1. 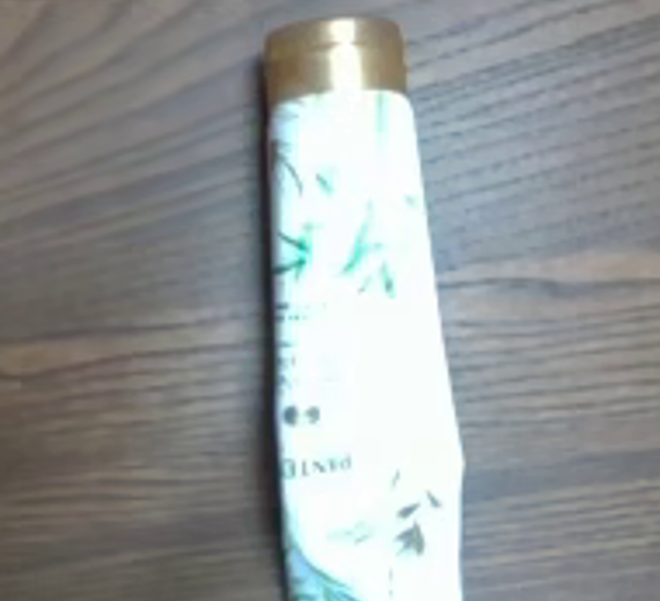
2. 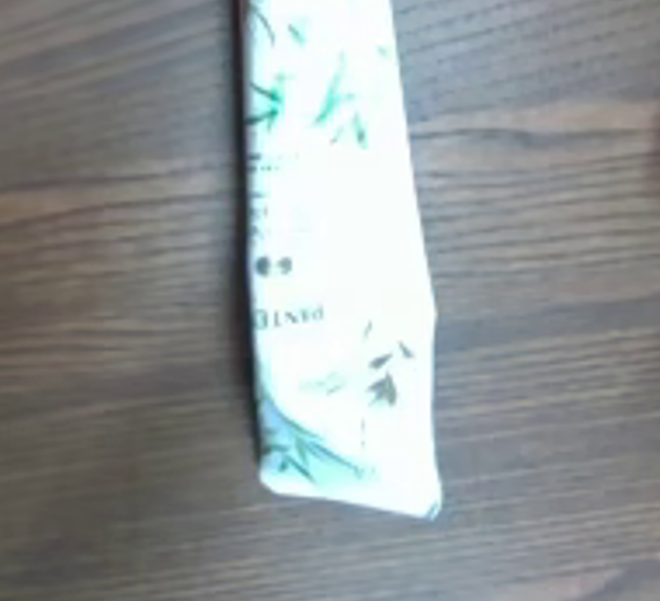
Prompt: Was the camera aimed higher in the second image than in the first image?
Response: no

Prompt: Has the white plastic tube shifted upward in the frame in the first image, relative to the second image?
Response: no

